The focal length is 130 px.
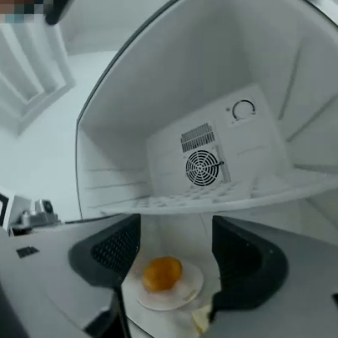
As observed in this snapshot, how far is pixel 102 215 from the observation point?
25.9 centimetres

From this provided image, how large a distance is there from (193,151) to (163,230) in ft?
0.798

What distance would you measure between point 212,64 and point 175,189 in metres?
0.284

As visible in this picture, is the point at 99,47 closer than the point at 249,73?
No

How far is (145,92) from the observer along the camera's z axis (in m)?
0.198

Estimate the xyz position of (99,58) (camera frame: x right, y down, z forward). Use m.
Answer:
(-0.785, -1.157, 0.967)

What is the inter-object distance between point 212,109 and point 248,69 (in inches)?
4.39

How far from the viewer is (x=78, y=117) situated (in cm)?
25.1

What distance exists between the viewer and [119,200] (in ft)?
0.981

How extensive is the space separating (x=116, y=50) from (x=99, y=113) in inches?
63.12

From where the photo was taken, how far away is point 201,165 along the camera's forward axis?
0.863 ft

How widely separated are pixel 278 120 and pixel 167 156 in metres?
0.265

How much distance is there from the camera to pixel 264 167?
0.194 meters

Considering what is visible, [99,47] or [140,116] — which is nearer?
[140,116]

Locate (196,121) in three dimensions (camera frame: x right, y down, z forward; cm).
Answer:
(6.5, -11.3, 28.1)

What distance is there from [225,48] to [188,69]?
6.3 cm

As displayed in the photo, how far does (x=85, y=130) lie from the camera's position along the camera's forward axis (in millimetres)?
262

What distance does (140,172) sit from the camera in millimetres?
359

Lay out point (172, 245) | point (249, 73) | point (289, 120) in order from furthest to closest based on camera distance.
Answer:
point (172, 245)
point (249, 73)
point (289, 120)

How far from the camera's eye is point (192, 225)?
293 mm

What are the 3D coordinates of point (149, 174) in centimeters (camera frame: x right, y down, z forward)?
(-5.8, 1.8, 38.0)

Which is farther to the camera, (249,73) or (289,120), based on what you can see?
(249,73)

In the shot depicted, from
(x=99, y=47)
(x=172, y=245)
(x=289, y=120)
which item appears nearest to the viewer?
(x=289, y=120)
